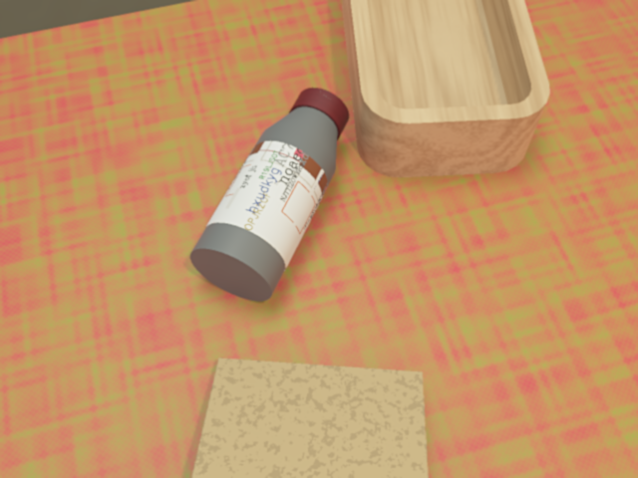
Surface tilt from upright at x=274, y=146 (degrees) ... 75 degrees
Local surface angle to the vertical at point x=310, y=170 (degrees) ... 46 degrees
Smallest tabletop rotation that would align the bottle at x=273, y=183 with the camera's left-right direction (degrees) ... 67 degrees
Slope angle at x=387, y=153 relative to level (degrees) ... 90 degrees
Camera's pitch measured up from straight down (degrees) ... 30 degrees
